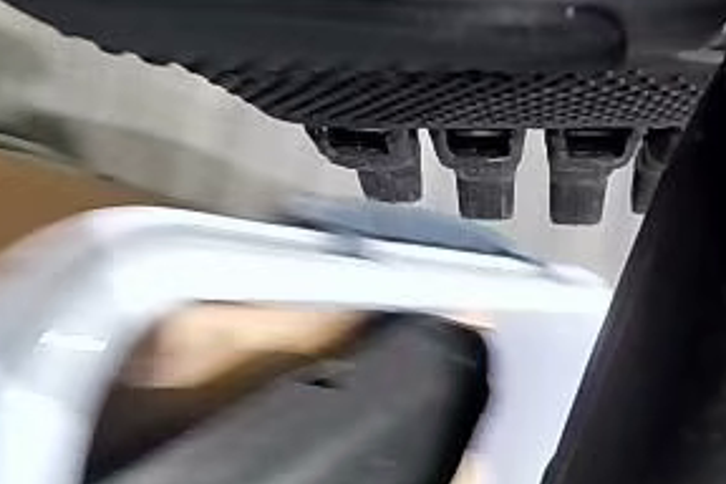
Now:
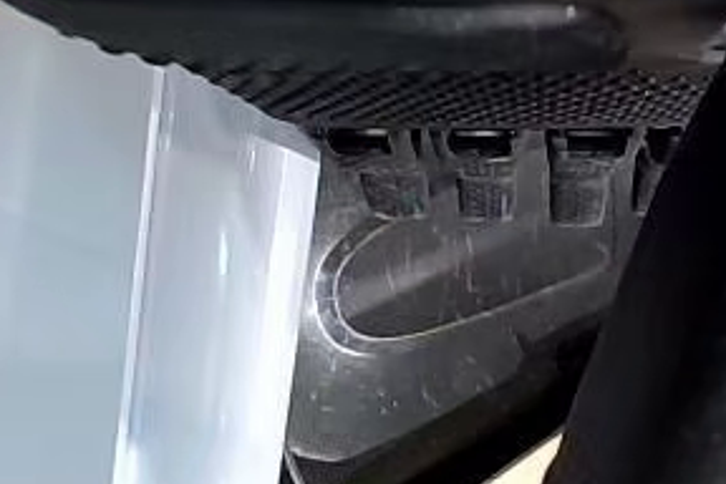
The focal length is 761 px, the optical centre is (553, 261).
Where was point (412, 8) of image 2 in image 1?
on the gripper
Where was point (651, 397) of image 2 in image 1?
on the gripper
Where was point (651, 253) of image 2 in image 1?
on the gripper
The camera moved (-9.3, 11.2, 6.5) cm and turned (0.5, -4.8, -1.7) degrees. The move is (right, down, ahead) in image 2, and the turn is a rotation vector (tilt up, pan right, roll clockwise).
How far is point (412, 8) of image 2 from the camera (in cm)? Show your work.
Match in image 1: it moves with the camera, so can't triangulate
Estimated depth ≈ 6.2 cm
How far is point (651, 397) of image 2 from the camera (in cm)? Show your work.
Match in image 1: it moves with the camera, so can't triangulate
Estimated depth ≈ 7.2 cm
